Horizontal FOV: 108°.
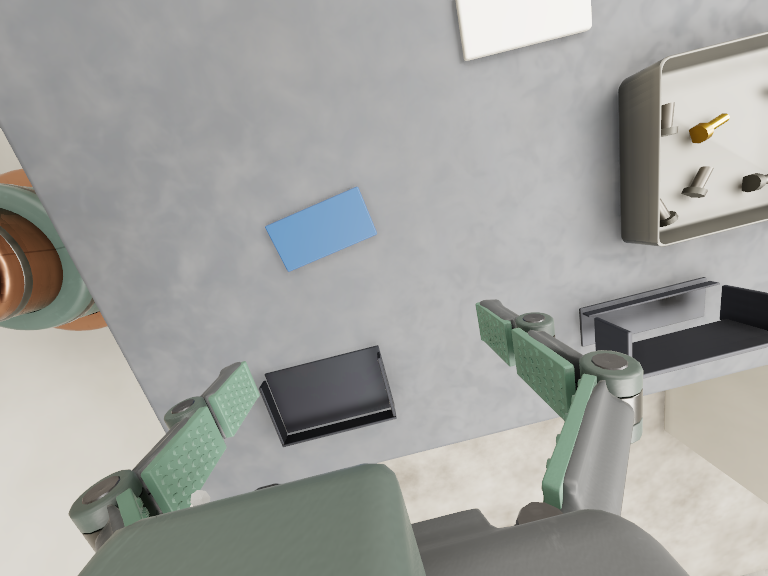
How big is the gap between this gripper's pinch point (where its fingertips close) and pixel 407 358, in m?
0.234

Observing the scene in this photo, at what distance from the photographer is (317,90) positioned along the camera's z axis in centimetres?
30.3

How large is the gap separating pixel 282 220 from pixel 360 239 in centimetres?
9.3

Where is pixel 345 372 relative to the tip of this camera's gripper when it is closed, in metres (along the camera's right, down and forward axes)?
(-0.042, 0.080, 0.218)

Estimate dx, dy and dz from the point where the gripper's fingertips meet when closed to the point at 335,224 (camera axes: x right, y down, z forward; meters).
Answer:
(-0.047, -0.112, 0.165)

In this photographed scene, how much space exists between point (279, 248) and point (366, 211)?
0.372ft

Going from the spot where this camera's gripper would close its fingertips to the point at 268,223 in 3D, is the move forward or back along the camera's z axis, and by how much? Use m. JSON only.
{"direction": "forward", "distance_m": 0.166}

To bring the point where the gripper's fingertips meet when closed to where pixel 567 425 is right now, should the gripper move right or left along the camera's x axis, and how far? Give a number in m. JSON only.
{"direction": "right", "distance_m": 0.059}

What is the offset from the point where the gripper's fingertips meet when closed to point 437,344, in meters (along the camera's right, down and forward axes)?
(0.085, 0.041, 0.219)

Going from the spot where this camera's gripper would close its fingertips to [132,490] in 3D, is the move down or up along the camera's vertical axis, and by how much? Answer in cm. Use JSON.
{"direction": "down", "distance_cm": 2.9}

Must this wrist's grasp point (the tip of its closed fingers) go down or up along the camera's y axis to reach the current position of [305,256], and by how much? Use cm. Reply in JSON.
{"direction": "up", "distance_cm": 7.5}

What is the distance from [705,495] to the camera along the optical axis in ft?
5.314

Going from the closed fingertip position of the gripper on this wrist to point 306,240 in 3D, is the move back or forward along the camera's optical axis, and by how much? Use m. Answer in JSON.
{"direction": "forward", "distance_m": 0.168}

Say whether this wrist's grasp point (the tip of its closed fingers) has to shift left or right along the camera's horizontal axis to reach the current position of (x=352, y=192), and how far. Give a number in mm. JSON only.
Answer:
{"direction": "left", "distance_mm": 26}

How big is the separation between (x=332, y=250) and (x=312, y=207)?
54mm

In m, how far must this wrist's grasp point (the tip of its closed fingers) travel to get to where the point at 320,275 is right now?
0.205

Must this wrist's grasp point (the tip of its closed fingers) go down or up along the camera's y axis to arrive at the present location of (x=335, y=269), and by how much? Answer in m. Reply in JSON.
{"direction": "up", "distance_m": 0.060}

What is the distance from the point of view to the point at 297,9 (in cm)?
28.4

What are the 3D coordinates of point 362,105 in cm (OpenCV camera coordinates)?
(-2.4, -20.2, 30.9)

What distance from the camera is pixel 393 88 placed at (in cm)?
30.7
